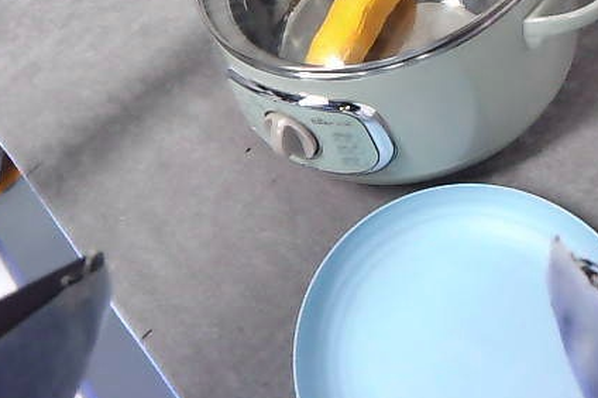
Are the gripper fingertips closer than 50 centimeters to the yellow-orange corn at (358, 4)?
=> Yes.
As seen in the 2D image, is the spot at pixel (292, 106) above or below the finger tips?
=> Above.
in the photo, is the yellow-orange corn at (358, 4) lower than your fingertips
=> No.
